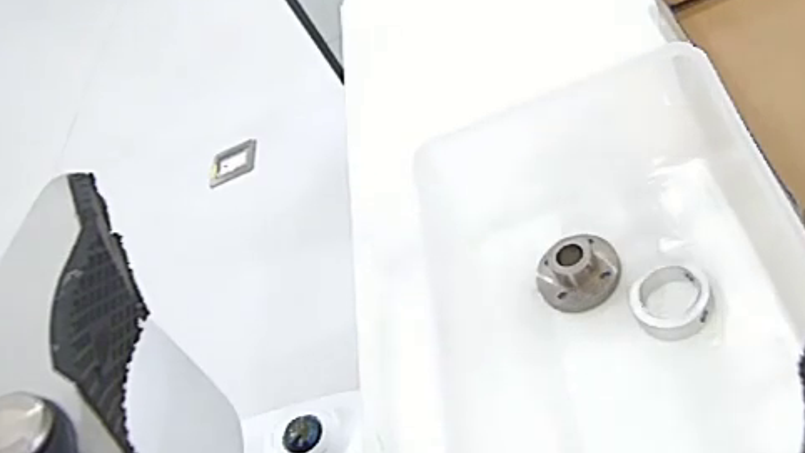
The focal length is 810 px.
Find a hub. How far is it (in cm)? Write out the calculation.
Pixel: (575, 273)
Opposite edges: (537, 283), (619, 263)
Apparent span = sqrt((619 - 537)^2 + (283 - 263)^2) = 84 px
Actual span: about 5.5 cm
Distance = focal length * actual span / apparent span = 810 * 5.5 / 84 = 53.0 cm
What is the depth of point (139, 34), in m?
2.687
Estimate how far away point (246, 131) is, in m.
2.020
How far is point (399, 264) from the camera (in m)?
0.600
